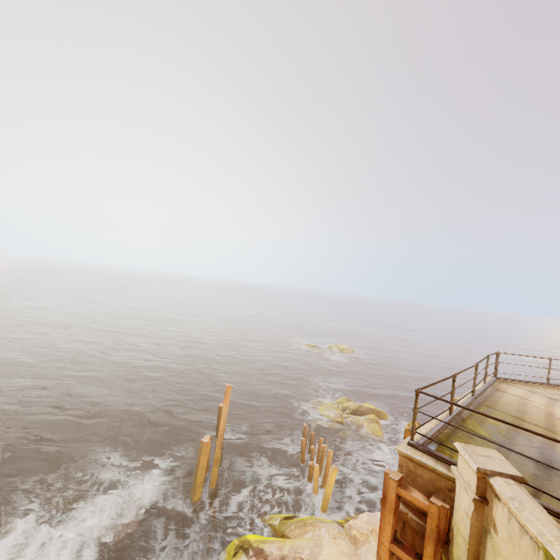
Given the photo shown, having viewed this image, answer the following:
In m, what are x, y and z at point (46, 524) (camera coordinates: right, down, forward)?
(-9.68, 10.15, 11.62)

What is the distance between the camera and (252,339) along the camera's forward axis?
54.1 meters

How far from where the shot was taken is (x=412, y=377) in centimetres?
4119

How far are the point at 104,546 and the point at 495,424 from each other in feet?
46.8

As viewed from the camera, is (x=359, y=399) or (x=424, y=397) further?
(x=424, y=397)

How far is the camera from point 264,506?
1444 cm

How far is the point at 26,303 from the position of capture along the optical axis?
6506 centimetres

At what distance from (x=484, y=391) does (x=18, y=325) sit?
59.4 meters

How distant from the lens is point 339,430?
2153 centimetres

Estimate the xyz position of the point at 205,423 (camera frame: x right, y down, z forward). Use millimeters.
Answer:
(-5799, 11157, 21703)

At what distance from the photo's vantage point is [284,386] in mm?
31641

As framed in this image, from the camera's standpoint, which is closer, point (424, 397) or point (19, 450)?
point (19, 450)

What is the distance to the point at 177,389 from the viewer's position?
89.7 ft

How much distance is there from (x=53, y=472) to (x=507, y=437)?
20454 millimetres

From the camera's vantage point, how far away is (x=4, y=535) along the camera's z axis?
10695 mm

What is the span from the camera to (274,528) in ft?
39.2

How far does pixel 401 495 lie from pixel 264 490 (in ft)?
46.1

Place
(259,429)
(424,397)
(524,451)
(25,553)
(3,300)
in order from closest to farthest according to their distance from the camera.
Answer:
(524,451)
(25,553)
(259,429)
(424,397)
(3,300)

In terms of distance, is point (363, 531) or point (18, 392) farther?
point (18, 392)

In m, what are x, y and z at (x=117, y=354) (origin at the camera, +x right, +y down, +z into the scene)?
(-20.72, 9.55, 35.75)

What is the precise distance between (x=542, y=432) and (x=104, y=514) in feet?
53.9

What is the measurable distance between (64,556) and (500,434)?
49.4 feet

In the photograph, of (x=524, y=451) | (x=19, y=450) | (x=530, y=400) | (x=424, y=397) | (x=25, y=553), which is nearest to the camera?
(x=524, y=451)
